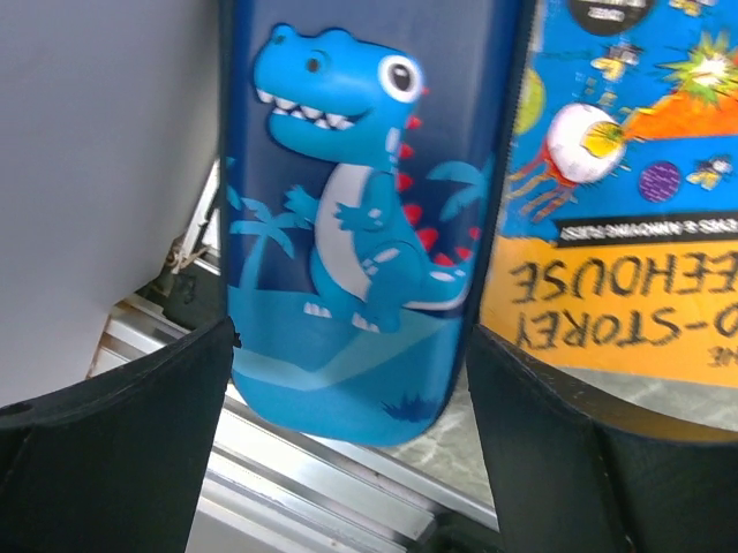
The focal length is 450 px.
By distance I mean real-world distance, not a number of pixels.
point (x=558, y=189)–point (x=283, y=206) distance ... 9.8 cm.
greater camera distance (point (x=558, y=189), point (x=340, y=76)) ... Point (x=558, y=189).
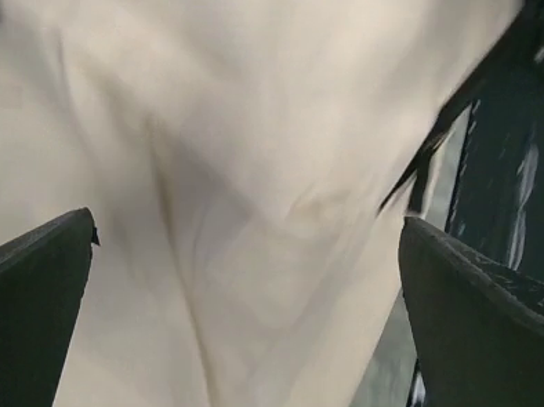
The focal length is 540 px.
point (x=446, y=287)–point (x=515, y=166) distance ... 42.9 cm.
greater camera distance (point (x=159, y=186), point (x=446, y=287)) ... Point (x=159, y=186).
